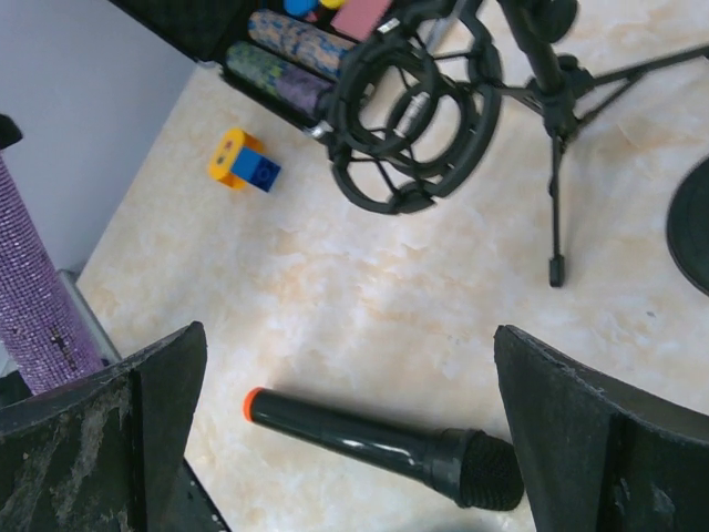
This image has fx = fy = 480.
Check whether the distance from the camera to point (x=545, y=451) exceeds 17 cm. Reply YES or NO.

NO

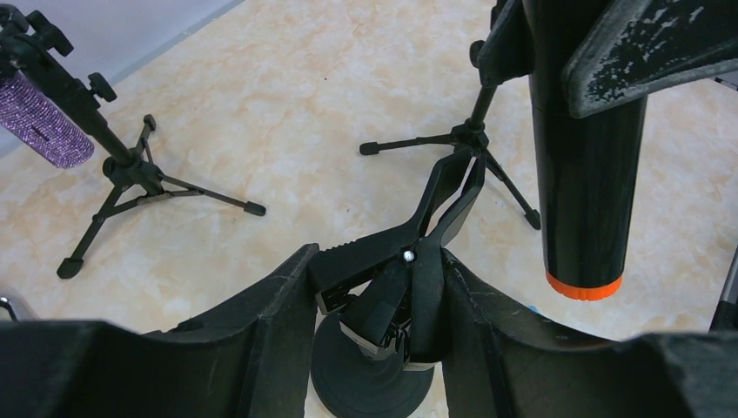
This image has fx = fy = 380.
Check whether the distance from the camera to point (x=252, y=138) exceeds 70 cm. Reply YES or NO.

NO

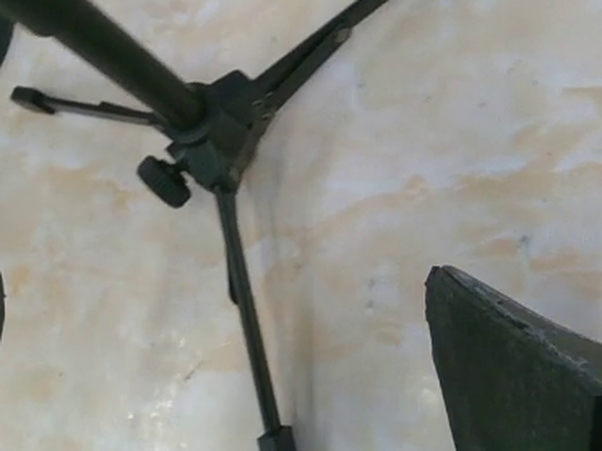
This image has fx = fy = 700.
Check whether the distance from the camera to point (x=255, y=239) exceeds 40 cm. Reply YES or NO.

NO

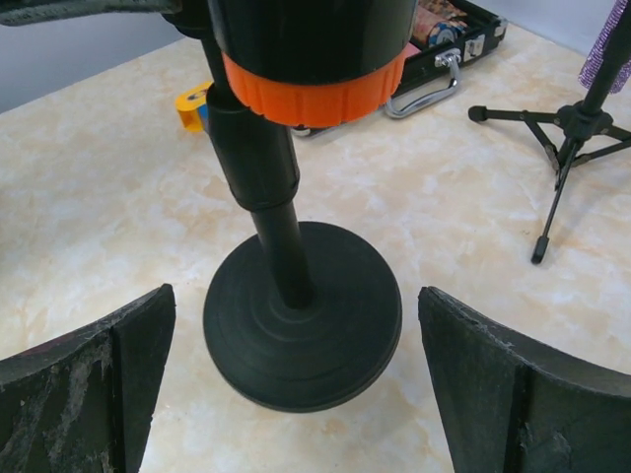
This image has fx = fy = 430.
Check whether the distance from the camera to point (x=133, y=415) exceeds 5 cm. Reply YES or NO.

YES

